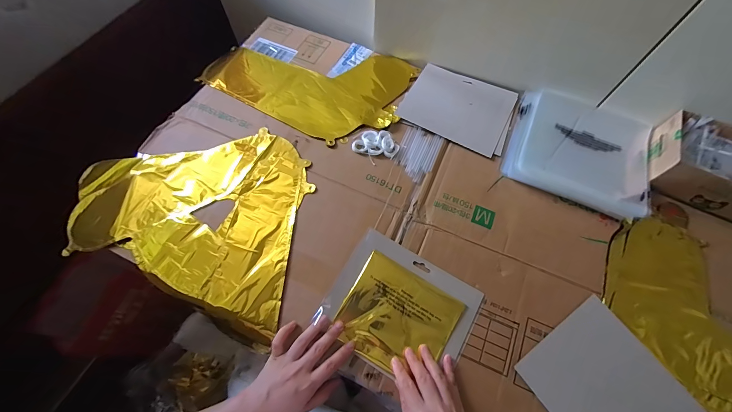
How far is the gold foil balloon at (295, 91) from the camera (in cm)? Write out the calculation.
Endpoints: (196, 79), (405, 91)
True size ~ 42.7 cm
Size in the image = sqrt((405 - 196)**2 + (91 - 79)**2) = 209 px
Focal length ~ 310 px
Depth = focal length * true size / size in the image = 310 * 42.7 / 209 = 63.3 cm
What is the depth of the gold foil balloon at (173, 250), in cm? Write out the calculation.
Endpoints: (81, 176), (286, 273)
True size ~ 36.8 cm
Size in the image = sqrt((286 - 81)**2 + (273 - 176)**2) = 227 px
Depth = focal length * true size / size in the image = 310 * 36.8 / 227 = 50.3 cm
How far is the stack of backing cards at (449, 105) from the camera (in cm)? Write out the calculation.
Endpoints: (410, 87), (504, 129)
True size ~ 19.9 cm
Size in the image = sqrt((504 - 410)**2 + (129 - 87)**2) = 103 px
Depth = focal length * true size / size in the image = 310 * 19.9 / 103 = 59.9 cm
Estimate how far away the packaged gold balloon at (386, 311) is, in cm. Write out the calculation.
Endpoints: (337, 277), (461, 349)
True size ~ 20.6 cm
Size in the image = sqrt((461 - 337)**2 + (349 - 277)**2) = 143 px
Depth = focal length * true size / size in the image = 310 * 20.6 / 143 = 44.7 cm
